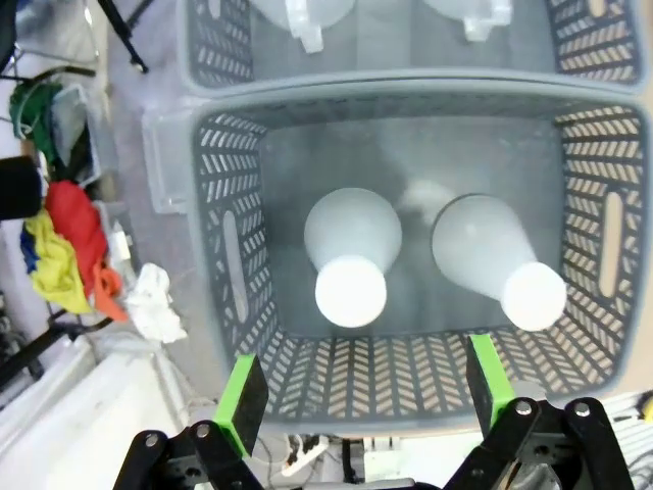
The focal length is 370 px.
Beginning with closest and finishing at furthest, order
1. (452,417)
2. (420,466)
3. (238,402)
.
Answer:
(238,402) < (452,417) < (420,466)

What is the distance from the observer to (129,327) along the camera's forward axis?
4.640 ft

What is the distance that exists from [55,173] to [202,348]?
923 millimetres

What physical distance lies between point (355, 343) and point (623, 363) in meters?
0.242

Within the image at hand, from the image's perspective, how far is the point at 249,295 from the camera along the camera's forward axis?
288mm

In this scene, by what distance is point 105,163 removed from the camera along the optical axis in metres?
1.185

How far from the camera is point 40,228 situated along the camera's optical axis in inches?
41.89

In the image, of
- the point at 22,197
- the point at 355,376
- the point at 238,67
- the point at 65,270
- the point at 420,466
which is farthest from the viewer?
the point at 65,270

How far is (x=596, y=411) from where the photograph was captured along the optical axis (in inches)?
3.06

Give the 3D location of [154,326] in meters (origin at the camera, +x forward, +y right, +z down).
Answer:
(1.394, -0.720, 0.310)

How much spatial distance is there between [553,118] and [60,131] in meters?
1.455

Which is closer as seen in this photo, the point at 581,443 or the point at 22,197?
the point at 581,443

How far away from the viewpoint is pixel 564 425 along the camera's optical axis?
0.081m

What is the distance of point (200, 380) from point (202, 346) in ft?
0.594

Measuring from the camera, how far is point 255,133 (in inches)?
11.67

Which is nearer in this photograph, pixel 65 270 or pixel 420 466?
pixel 420 466

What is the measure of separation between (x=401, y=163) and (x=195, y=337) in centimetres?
132.5

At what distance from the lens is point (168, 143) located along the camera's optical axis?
3.838 ft

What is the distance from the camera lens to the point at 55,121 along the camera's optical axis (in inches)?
41.45

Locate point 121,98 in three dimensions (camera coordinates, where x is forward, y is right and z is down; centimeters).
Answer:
(117.7, -78.9, -58.0)

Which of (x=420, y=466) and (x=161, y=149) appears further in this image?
(x=161, y=149)

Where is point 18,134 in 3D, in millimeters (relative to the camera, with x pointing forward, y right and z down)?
(1002, -1182, -444)

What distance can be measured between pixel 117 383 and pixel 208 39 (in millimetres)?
1445
